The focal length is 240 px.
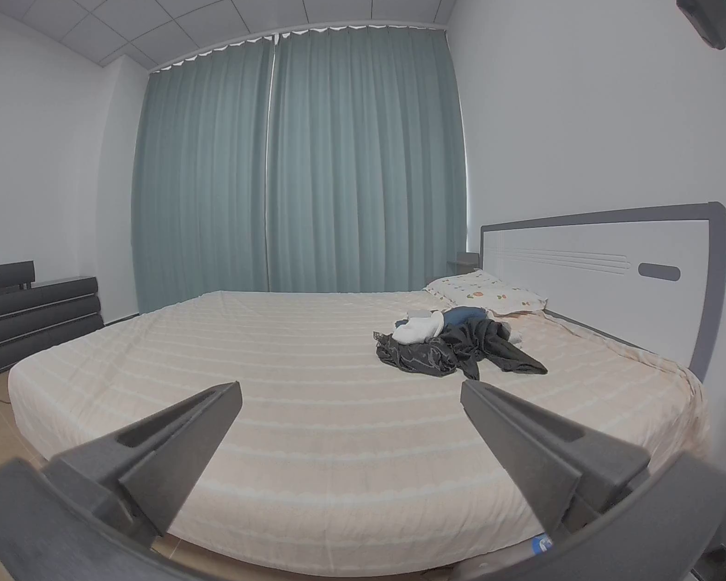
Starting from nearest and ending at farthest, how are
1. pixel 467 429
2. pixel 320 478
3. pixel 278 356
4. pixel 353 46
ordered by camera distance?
pixel 320 478 → pixel 467 429 → pixel 278 356 → pixel 353 46

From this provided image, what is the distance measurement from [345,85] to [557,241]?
2.015 m

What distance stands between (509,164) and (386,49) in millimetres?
1656

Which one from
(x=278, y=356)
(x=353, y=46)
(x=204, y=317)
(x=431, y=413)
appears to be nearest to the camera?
(x=431, y=413)

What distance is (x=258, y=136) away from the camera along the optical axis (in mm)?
1726

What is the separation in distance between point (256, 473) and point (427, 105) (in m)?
2.460

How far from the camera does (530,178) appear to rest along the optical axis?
1.028 metres

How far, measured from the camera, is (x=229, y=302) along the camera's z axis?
1337 millimetres

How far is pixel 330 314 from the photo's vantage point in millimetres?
1155

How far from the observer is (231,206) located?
185.3cm

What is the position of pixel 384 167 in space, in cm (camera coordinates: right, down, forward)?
(18.8, -100.8, 181.3)

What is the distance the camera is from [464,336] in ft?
2.227

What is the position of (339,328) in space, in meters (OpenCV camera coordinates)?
(-0.092, 0.153, 0.963)

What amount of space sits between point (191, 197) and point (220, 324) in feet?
5.438

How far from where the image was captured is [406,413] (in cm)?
46.7

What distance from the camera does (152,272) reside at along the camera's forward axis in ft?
6.418

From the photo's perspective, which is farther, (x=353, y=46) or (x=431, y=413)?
(x=353, y=46)

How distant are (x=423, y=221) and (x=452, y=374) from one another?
155.6 cm

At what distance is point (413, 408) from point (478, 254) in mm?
1544

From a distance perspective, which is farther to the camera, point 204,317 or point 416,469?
point 204,317

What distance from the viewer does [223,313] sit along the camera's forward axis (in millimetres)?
1111

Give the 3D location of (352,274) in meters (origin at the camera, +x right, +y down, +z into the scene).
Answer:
(-0.084, -0.134, 1.984)

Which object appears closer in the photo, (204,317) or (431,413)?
(431,413)
